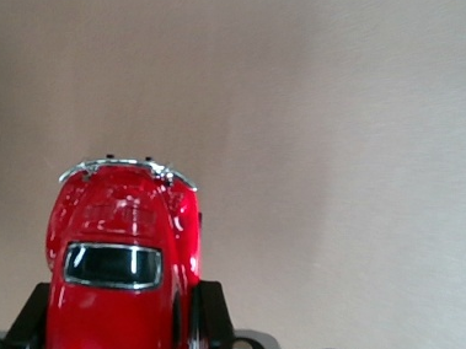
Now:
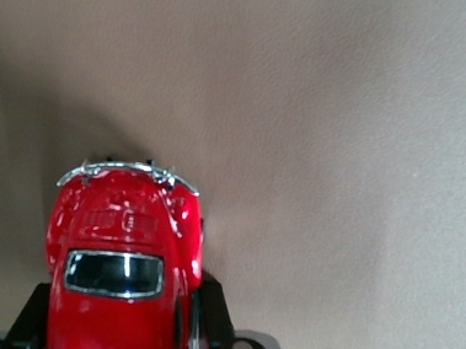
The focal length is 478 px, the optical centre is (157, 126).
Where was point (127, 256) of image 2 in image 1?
moved
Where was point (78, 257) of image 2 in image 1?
moved
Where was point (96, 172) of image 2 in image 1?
moved
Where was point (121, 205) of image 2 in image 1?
moved
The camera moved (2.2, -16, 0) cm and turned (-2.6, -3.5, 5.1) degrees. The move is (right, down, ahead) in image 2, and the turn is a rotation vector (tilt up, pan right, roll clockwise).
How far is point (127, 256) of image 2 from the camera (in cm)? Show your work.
Same point in image 1: it moved, so can't triangulate
Depth: about 12.5 cm
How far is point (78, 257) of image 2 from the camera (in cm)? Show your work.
Same point in image 1: it moved, so can't triangulate
Depth: about 12.6 cm
